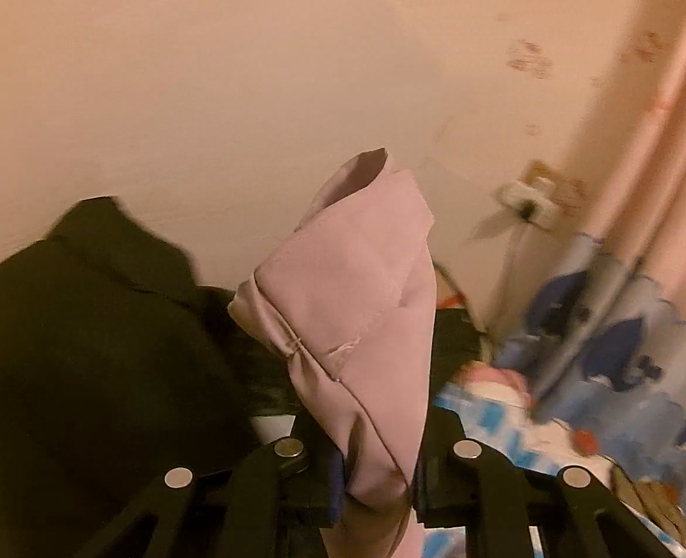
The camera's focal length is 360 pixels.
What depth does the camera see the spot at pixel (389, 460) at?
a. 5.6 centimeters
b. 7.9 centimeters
b
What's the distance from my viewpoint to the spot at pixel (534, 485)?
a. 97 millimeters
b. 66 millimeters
b
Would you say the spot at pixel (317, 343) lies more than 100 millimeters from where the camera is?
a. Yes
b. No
b
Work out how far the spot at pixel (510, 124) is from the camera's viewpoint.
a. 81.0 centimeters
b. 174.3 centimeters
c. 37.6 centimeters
a
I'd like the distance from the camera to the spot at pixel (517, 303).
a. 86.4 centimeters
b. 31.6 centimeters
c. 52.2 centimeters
a
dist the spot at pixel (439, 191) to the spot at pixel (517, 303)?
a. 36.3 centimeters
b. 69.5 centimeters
a
